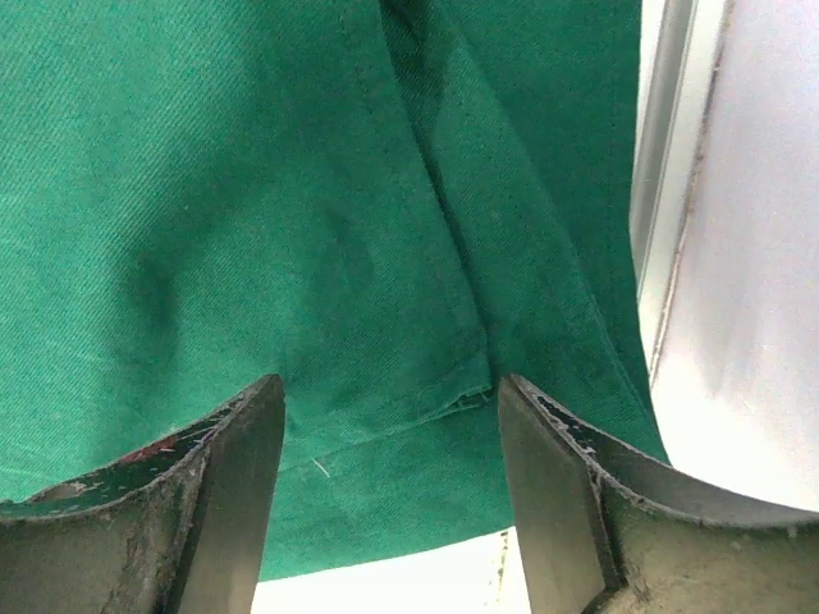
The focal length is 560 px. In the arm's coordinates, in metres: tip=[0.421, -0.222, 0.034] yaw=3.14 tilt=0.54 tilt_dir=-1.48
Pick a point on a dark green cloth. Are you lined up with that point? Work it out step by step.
Dark green cloth: pixel (204, 195)
Going straight down, the gripper lands at: (392, 383)
Error right in the picture ≈ -0.041 m
Error up in the picture ≈ 0.052 m
Picture right, in the arm's axes = (cos(yaw), sin(yaw)) = (cos(3.14), sin(3.14)) = (-1.000, 0.002)
Picture up, in the arm's axes = (-sin(yaw), cos(yaw)) = (-0.002, -1.000)
Move = error right × picture right + error up × picture up = -0.041 × (-1.000, 0.002) + 0.052 × (-0.002, -1.000) = (0.041, -0.052) m
New position = tip + move = (0.421, -0.222) + (0.041, -0.052) = (0.462, -0.274) m
Length of the move = √(0.041² + (-0.052)²) = 0.066 m
Lined up (within 0.02 m)? 0.066 ≥ 0.02, so no
